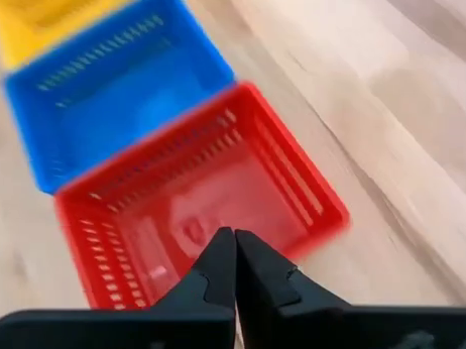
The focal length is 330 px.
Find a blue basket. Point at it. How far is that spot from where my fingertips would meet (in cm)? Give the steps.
Where the fingertips would meet: at (236, 238), depth: about 10.9 cm
Blue basket: at (140, 67), depth: about 30.1 cm
Forward = object depth - fingertip depth = 30.1 - 10.9 = 19.2 cm
Right of the fingertips: about -7.0 cm
Down from the fingertips: about -12.6 cm
Distance = sqrt(forward^2 + right^2 + down^2) = sqrt(19.2^2 + (-7.0)^2 + (-12.6)^2) = 24.0 cm
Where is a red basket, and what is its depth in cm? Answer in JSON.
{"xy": [221, 171], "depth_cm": 26.2}
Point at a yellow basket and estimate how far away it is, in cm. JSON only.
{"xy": [32, 23], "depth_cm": 32.8}
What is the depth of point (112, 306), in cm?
20.0
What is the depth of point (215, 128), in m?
0.235
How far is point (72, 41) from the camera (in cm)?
25.3
